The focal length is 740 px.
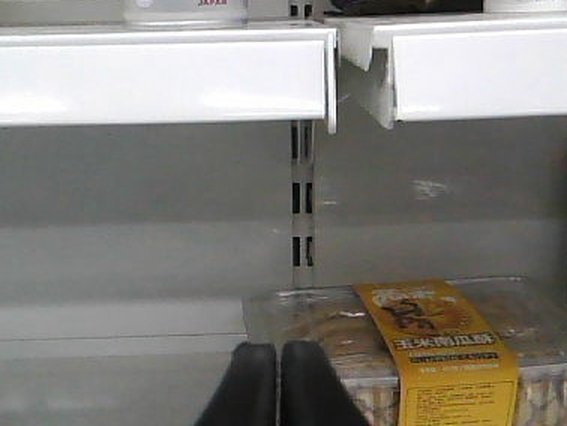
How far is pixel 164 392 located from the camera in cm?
60.2

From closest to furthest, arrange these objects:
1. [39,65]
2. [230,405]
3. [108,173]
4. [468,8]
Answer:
[230,405], [39,65], [468,8], [108,173]

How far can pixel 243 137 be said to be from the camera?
619 millimetres

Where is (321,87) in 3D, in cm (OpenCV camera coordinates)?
(1.4, -4.7, 27.3)

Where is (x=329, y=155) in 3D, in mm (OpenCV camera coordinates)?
(39, -49, 625)

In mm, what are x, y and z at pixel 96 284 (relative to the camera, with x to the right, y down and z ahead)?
(-166, 64, 654)

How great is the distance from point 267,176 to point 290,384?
534 mm

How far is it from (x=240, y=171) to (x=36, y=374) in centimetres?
25.0

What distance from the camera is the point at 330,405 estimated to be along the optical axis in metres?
0.093

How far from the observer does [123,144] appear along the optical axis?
2.034ft

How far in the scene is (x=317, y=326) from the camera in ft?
1.700

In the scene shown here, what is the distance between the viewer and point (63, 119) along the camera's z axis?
27.4 cm

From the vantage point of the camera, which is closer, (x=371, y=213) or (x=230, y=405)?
(x=230, y=405)

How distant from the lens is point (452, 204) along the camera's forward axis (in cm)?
63.9

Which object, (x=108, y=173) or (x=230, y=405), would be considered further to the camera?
(x=108, y=173)

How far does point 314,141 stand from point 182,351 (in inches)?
8.88

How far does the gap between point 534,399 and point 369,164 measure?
237 millimetres

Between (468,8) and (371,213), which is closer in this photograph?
(468,8)

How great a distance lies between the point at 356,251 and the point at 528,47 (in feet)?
1.350

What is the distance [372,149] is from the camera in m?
0.623

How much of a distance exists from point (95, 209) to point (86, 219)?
0.013 meters

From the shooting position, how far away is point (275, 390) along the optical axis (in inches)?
3.84

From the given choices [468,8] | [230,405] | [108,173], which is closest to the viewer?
[230,405]
